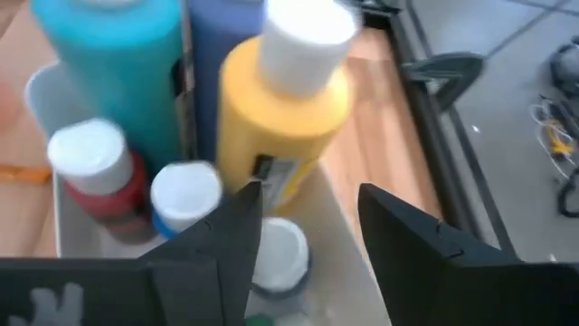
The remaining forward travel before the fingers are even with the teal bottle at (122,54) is 1.4 cm.
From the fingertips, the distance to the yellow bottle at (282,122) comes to 3.7 cm.
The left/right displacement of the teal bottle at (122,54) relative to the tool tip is 6.9 cm left.
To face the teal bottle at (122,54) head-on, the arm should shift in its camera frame up.
